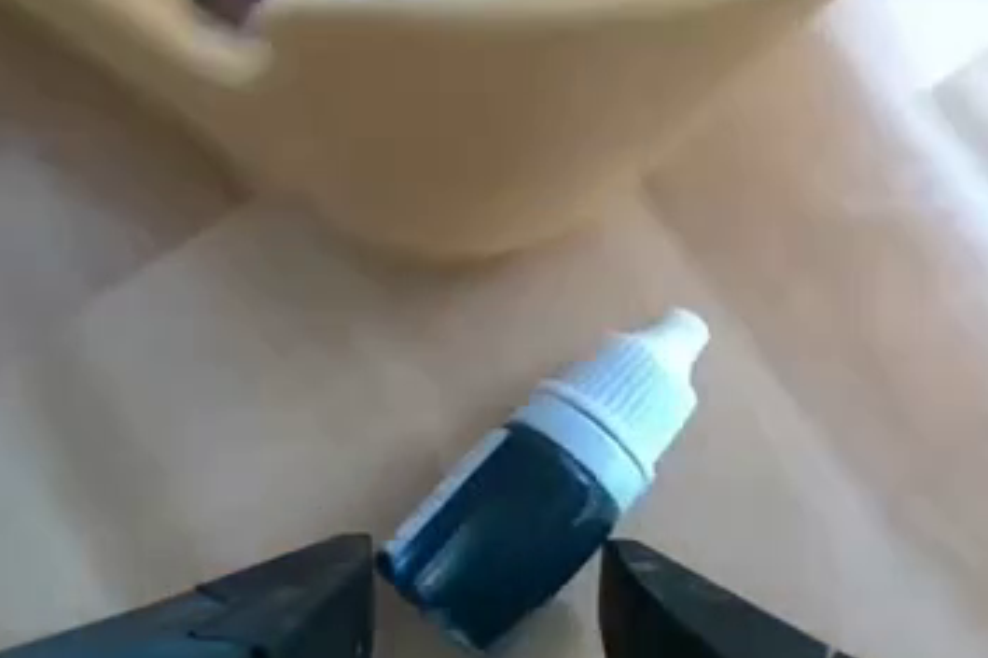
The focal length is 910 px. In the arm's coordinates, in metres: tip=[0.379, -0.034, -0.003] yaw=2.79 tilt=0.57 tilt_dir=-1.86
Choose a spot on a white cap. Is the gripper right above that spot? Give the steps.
White cap: pixel (622, 399)
Spot straight below the gripper: (497, 572)
Gap right in the picture: about 0.014 m
Gap up in the picture: about 0.019 m
Picture right, in the arm's axes = (cos(yaw), sin(yaw)) = (cos(2.79), sin(2.79)) = (-0.939, 0.344)
Picture up, in the arm's axes = (-sin(yaw), cos(yaw)) = (-0.344, -0.939)
Move = gap right * picture right + gap up * picture up = 0.014 * (-0.939, 0.344) + 0.019 * (-0.344, -0.939) = (-0.020, -0.013) m
Goal = tip + move = (0.379, -0.034) + (-0.020, -0.013) = (0.359, -0.047) m
Length of the move = sqrt((-0.020)^2 + (-0.013)^2) = 0.024 m
Lined up (within 0.02 m)? 0.024 >= 0.02, so no
